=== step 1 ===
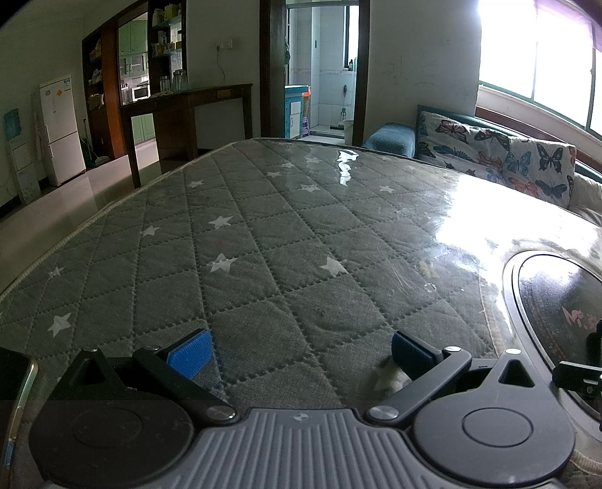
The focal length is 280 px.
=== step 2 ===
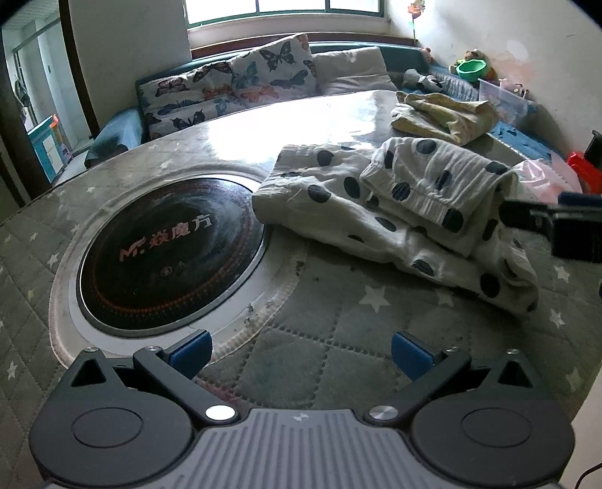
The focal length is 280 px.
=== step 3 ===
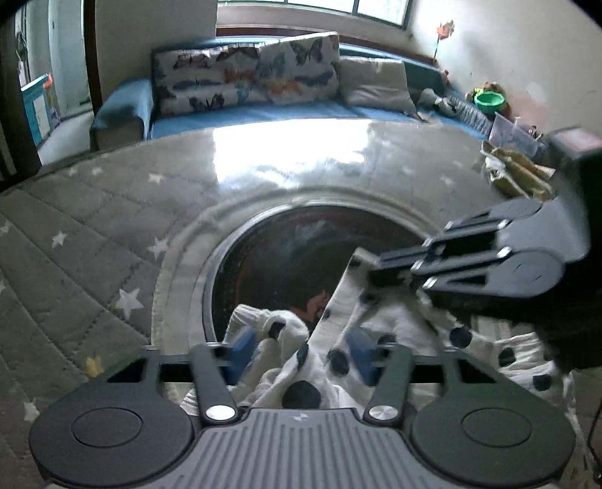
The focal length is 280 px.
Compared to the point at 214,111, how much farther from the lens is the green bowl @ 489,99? 28.4 centimeters
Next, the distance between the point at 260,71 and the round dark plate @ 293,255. 155.7 centimeters
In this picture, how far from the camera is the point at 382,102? 156.0 centimeters
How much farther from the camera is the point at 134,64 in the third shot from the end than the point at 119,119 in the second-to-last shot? 174.1 centimeters
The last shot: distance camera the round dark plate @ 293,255 25.5 centimeters
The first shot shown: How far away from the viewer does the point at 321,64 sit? 329.4 centimeters
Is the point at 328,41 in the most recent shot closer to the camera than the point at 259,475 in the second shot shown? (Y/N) N
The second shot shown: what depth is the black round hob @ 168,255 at 25.9 centimeters
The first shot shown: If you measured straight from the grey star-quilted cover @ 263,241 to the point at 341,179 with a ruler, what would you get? 17.9 centimeters
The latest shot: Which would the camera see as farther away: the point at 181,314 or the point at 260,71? the point at 260,71
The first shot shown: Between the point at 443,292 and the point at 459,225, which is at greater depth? the point at 459,225
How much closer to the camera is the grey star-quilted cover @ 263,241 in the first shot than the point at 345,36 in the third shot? 141.8 centimeters
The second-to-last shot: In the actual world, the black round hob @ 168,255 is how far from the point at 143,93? 170.8 centimeters
